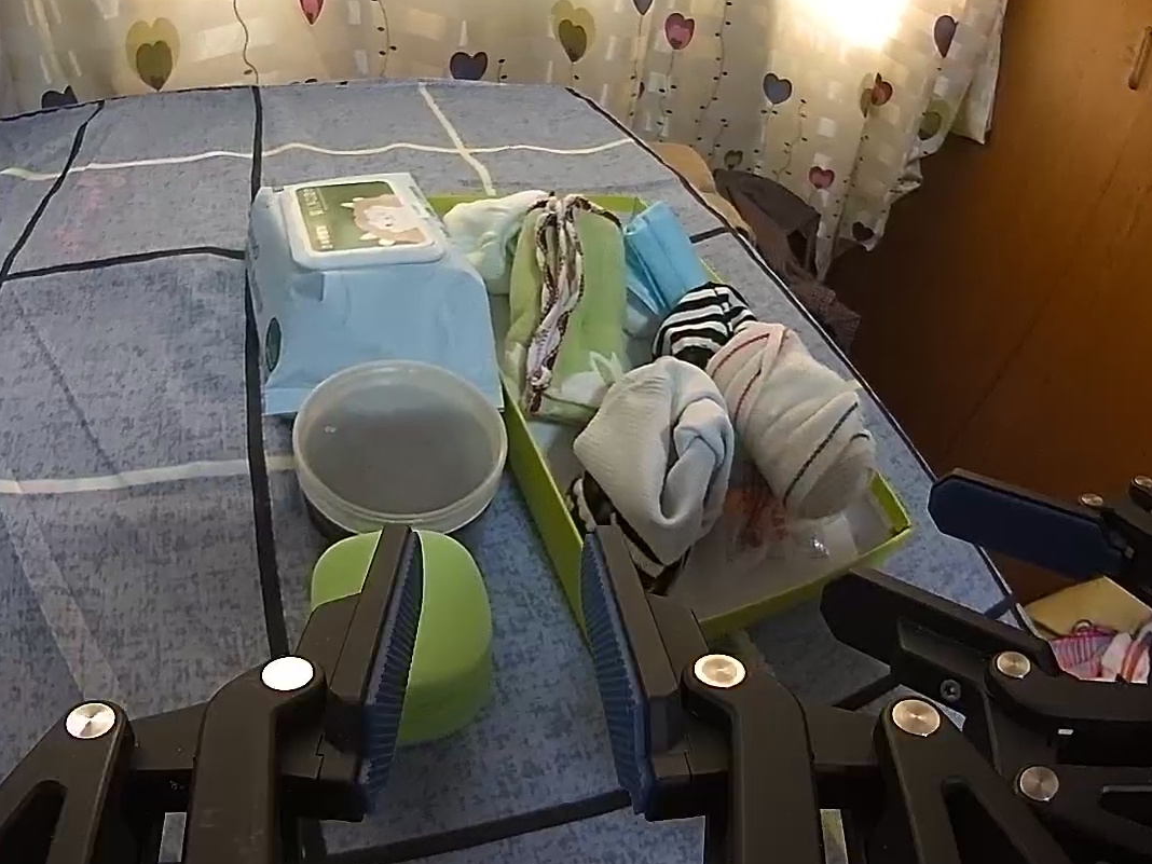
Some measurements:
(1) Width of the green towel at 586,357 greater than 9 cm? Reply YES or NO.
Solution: NO.
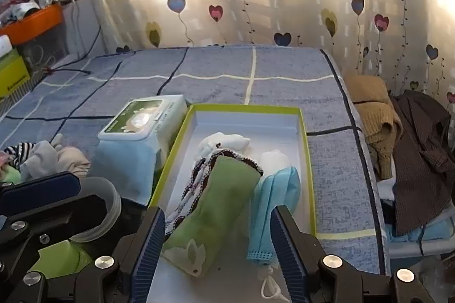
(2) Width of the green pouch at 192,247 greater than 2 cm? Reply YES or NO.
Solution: YES.
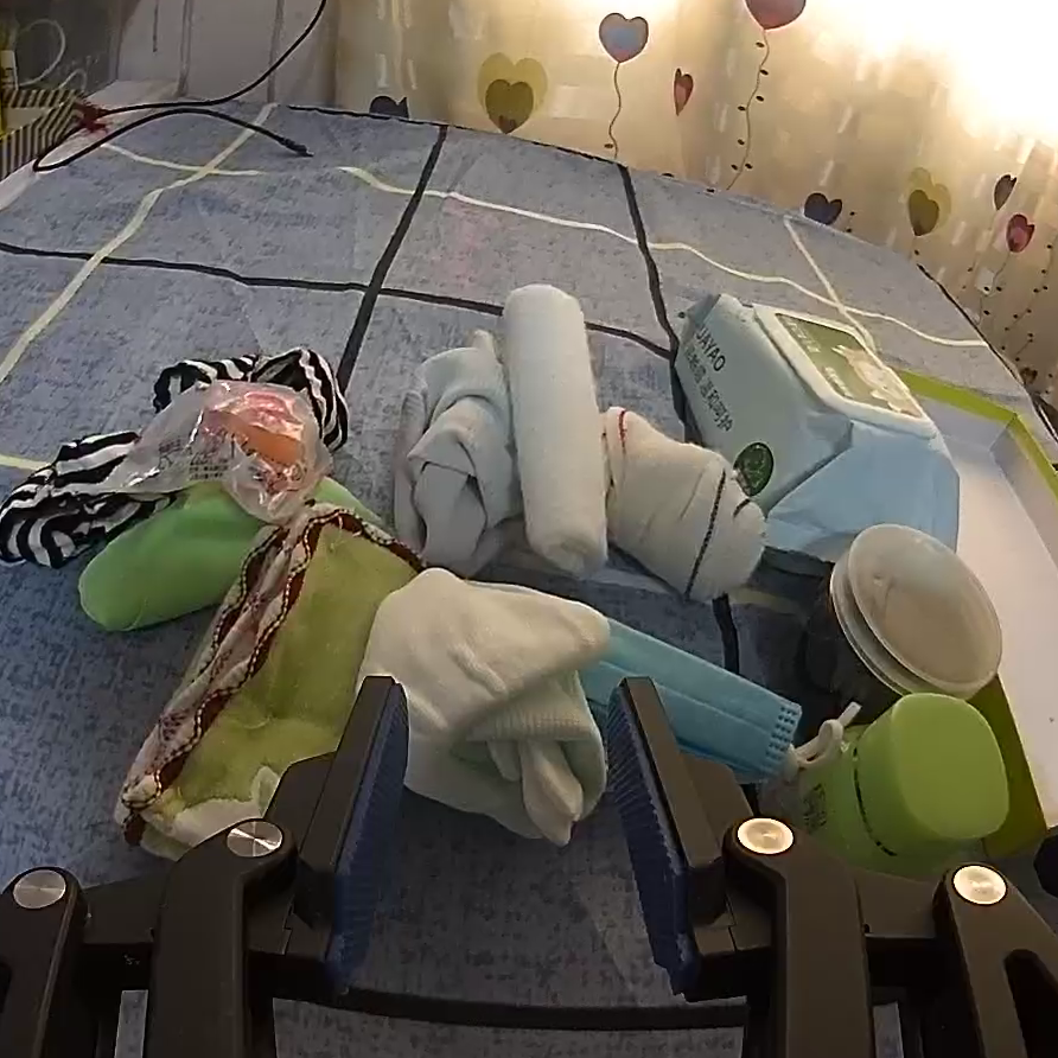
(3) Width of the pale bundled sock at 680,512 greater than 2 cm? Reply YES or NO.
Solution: YES.
